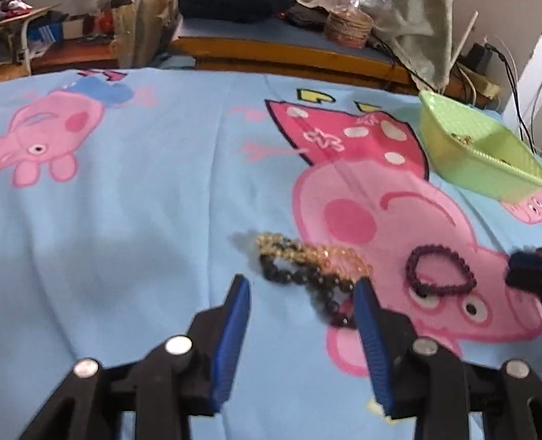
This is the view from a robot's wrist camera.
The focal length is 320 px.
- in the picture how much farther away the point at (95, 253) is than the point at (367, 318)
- How much farther the point at (95, 253) is than the point at (367, 318) from the camera: 0.078 metres.
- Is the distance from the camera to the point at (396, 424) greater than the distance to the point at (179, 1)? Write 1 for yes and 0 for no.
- 0
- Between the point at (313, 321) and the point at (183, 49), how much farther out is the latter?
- Taking the point at (313, 321) as the reference, the point at (183, 49) is farther away by 0.243 metres.
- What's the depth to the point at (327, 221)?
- The scene depth at the point at (327, 221) is 0.231 metres.
